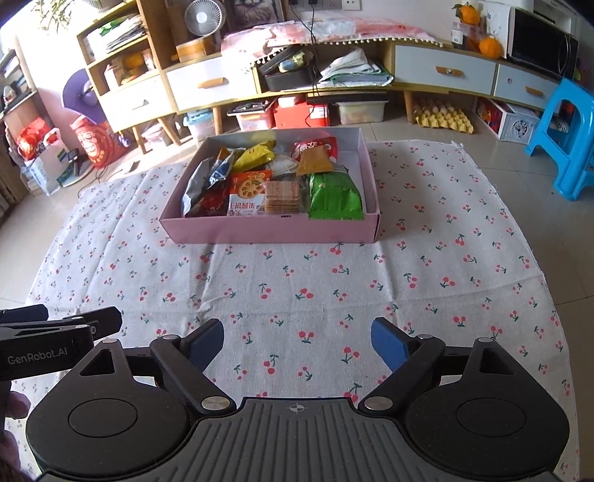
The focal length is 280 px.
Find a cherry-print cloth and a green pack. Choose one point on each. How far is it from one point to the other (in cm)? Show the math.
Cherry-print cloth: at (450, 268), depth ≈ 26.7 cm
Green pack: at (335, 193), depth ≈ 27.0 cm
Gap in the image plane ≈ 14.8 cm
Depth gap = 27.0 − 26.7 = 0.3 cm
Total distance = √(gap in the image plane² + depth gap²) = √(14.8² + 0.3²) = 14.8 cm
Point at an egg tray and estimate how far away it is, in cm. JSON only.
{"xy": [431, 112], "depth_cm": 104.5}
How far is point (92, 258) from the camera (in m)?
0.344
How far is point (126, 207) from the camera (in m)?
0.405
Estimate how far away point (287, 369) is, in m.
0.228
